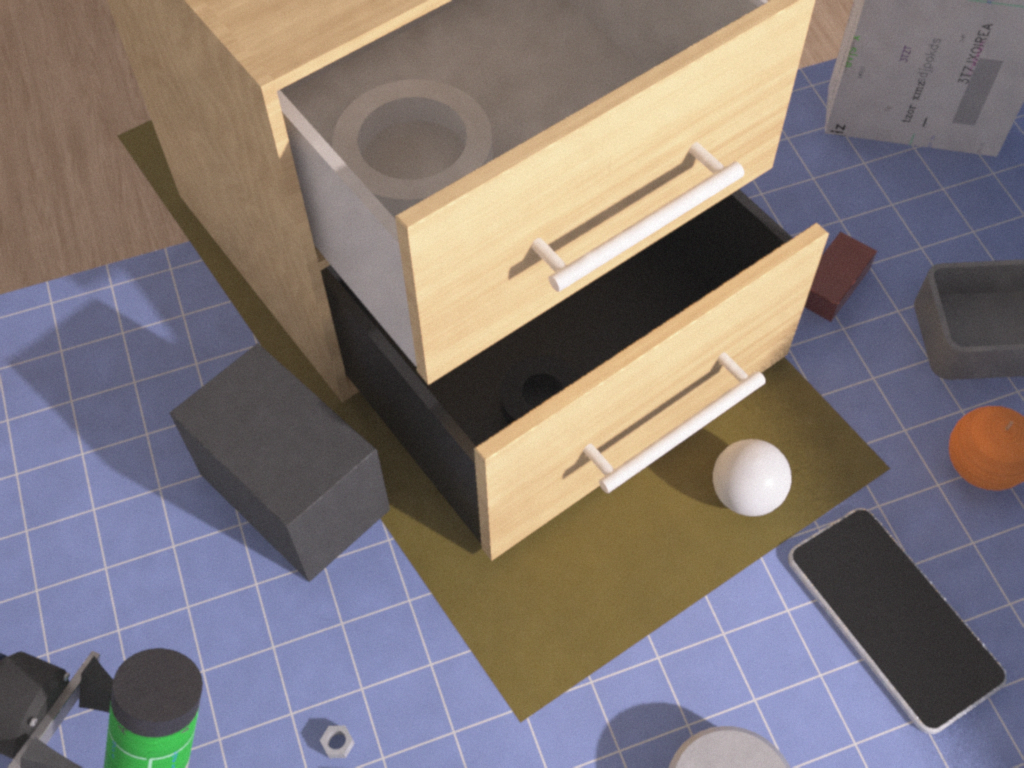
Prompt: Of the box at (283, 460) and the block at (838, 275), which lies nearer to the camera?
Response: The box

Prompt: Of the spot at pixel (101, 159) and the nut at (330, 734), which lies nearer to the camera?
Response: The nut at (330, 734)

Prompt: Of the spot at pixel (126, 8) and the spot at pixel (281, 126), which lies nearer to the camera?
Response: The spot at pixel (281, 126)

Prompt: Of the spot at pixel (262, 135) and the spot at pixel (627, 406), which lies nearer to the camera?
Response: The spot at pixel (262, 135)

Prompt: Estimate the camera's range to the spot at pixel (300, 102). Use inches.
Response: 35.3 inches

